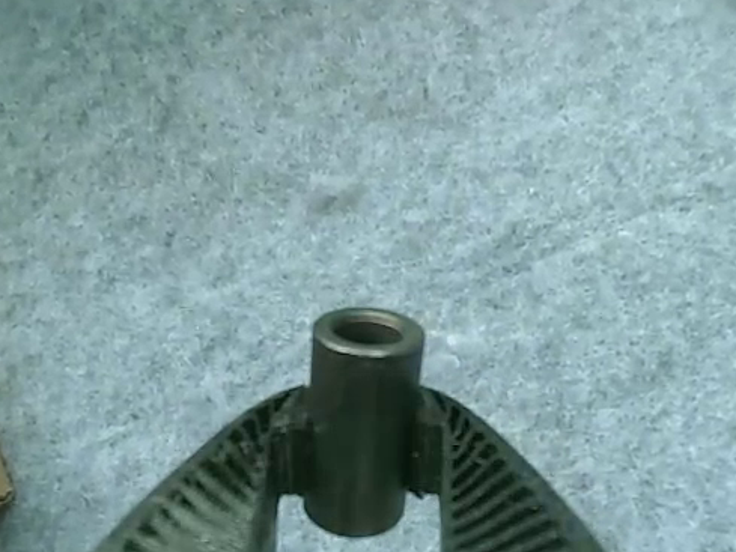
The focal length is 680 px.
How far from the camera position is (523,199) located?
0.19 metres

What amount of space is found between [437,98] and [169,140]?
8.6 centimetres

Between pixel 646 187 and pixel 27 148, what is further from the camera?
pixel 27 148

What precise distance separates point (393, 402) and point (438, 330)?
0.257 ft

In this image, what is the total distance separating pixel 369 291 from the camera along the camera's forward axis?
194 mm

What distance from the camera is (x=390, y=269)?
19.4cm

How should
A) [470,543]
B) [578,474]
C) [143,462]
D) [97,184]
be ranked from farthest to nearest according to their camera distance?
[97,184], [143,462], [578,474], [470,543]

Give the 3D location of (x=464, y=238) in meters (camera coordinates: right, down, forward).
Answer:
(0.027, -0.011, 0.190)

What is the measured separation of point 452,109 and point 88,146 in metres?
0.12

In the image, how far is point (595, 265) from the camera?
0.594 feet

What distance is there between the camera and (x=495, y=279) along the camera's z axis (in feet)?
0.61

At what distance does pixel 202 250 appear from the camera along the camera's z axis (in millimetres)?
208

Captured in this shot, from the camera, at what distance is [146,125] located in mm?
222

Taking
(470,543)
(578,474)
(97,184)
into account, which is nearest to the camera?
(470,543)

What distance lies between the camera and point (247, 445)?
0.354 feet

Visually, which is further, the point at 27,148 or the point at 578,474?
the point at 27,148

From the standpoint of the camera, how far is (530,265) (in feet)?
0.61

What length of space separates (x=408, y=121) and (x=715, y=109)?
0.279 feet

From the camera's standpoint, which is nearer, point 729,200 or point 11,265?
point 729,200

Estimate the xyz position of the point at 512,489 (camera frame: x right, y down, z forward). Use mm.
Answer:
(21, 31, 97)

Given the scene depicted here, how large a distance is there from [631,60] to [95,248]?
170mm

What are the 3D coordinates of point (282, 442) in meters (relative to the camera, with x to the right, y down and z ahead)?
(-0.014, 0.027, 0.111)

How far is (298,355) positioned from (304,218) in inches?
1.59
